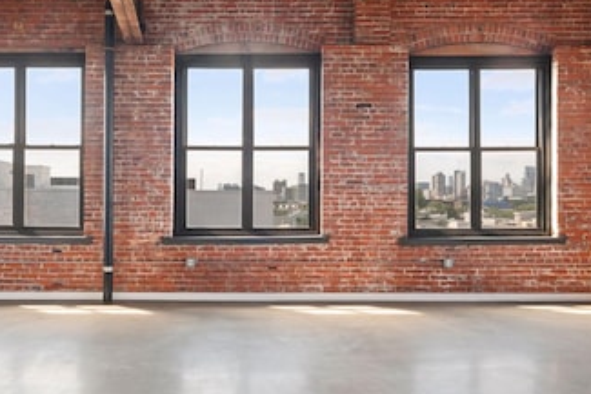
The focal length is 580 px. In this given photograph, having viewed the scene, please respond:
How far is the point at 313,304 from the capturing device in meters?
6.34

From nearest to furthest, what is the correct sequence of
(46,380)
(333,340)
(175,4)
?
(46,380) < (333,340) < (175,4)

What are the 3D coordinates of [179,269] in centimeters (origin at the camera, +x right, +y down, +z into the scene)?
(-129, 79, 645)

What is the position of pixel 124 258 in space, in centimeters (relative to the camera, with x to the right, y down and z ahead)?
(-188, 67, 642)

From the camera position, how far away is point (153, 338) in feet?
16.0

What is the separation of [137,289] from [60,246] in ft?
3.20

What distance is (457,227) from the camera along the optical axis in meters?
6.83

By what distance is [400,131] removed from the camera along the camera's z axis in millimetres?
6503

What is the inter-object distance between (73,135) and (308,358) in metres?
3.95

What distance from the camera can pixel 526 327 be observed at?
17.7 ft

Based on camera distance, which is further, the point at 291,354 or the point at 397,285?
the point at 397,285

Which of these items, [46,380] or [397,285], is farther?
[397,285]

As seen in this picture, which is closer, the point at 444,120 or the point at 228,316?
the point at 228,316

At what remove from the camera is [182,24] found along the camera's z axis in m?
6.38

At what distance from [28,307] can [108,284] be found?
81 cm

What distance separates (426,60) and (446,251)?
2187 millimetres

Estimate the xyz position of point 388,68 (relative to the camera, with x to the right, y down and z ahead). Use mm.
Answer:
(1031, -1450, 6465)

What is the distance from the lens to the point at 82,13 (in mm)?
6348

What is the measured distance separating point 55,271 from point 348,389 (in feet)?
13.2

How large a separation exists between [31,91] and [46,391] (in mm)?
4112

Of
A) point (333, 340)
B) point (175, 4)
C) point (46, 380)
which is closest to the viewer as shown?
point (46, 380)

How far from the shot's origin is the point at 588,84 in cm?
659

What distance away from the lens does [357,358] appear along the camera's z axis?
14.4 ft
